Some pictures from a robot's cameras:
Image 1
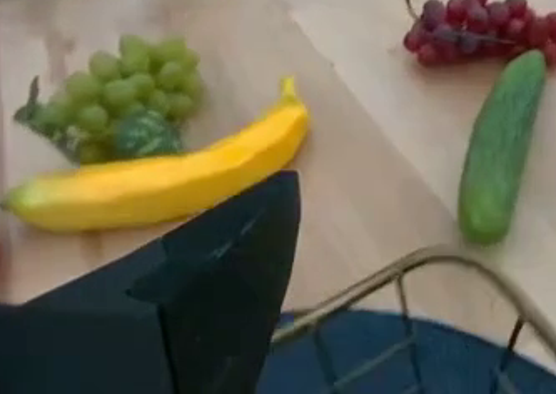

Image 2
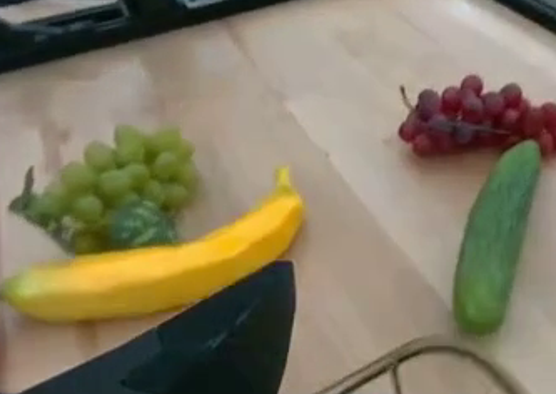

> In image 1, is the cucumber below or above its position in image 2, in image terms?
Above
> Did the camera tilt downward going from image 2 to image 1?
Yes
